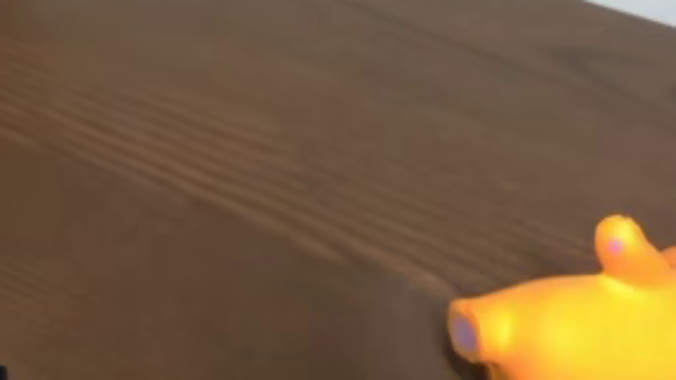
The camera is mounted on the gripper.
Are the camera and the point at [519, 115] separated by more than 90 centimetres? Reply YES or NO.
NO
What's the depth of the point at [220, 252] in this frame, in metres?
About 0.340 metres from the camera.
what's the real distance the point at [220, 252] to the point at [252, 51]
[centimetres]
Around 17.0 centimetres.
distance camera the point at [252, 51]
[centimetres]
Depth: 47.0 centimetres.
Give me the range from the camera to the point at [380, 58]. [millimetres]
Maybe 483 millimetres.
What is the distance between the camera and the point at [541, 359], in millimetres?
Close to 243 millimetres.
